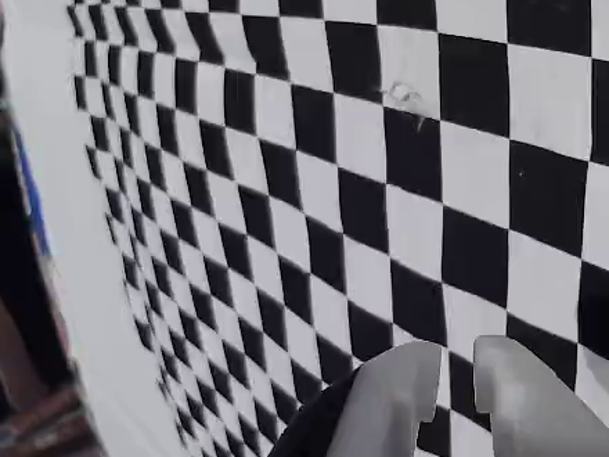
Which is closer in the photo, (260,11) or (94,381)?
(260,11)

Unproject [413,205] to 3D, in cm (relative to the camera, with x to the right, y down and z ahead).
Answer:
(2.6, -0.6, 18.2)

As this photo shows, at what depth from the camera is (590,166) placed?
5.27 inches

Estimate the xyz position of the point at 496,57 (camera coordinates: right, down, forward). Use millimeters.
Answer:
(38, -34, 145)

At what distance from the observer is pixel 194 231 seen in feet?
1.00

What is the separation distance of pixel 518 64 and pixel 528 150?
0.02m

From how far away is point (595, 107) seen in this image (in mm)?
129

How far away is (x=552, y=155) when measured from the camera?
0.463 ft

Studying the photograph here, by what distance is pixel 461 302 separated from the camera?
0.583 ft

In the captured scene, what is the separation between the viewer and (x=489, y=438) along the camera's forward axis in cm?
18.4

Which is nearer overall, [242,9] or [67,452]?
[242,9]

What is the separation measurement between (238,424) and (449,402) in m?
0.17

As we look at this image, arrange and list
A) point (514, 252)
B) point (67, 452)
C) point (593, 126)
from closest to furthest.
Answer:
point (593, 126) → point (514, 252) → point (67, 452)

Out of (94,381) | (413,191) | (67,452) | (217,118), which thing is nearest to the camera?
(413,191)

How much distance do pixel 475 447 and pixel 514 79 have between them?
0.335 feet

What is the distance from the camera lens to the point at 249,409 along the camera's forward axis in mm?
325

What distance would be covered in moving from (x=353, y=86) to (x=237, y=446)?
227 millimetres

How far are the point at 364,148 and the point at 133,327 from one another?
29.4cm

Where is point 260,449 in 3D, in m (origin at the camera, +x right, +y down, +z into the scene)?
(-0.022, 0.100, 0.331)

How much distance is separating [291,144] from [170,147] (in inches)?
3.59

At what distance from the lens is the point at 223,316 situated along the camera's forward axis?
0.31 meters

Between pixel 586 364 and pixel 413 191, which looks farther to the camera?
pixel 413 191

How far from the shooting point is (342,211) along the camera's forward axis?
8.23 inches
